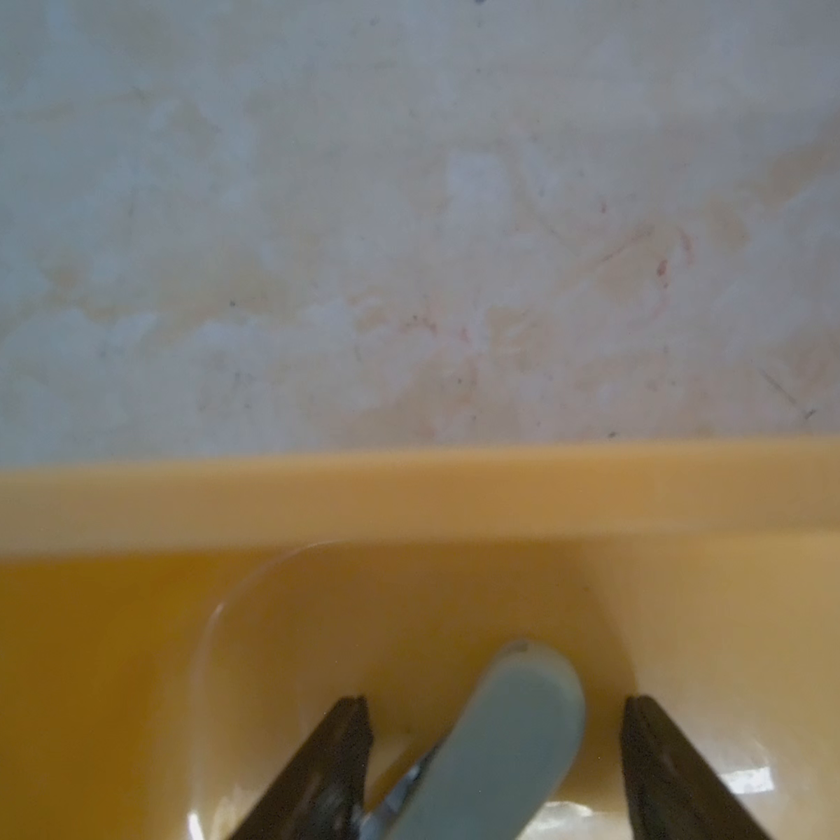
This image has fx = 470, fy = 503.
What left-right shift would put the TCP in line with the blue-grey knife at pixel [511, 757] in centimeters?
0.7 to the right
